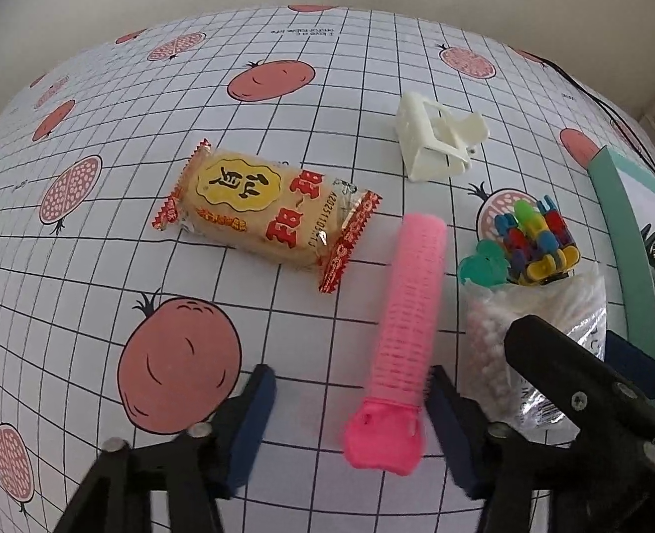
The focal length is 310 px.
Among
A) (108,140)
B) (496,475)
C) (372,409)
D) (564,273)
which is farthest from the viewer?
(108,140)

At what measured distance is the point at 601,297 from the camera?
0.096m

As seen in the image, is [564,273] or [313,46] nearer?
[564,273]

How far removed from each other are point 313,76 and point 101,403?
0.861 ft

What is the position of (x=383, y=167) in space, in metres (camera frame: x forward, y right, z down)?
(0.171, 0.032, -0.058)

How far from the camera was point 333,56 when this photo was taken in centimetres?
22.8

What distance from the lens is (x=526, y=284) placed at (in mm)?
125

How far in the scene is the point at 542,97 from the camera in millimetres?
229

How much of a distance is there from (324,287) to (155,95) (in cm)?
24.0

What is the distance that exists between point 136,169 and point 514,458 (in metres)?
0.244

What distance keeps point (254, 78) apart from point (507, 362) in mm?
256

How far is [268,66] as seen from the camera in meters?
0.221

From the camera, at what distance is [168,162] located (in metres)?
0.175

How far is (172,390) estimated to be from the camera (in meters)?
0.120

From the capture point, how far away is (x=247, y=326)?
0.133 meters

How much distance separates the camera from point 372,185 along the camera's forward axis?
16.6 centimetres

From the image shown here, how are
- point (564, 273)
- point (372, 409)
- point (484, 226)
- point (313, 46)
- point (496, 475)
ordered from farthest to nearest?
point (313, 46) → point (484, 226) → point (564, 273) → point (372, 409) → point (496, 475)

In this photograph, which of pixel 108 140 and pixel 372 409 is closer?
pixel 372 409

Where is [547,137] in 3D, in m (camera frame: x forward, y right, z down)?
(0.200, 0.189, -0.119)

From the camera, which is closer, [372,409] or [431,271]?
[372,409]

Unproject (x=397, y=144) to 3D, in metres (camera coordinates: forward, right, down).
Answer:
(0.180, 0.043, -0.078)

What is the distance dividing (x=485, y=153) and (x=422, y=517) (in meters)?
0.221

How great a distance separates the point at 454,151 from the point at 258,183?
10.1 cm
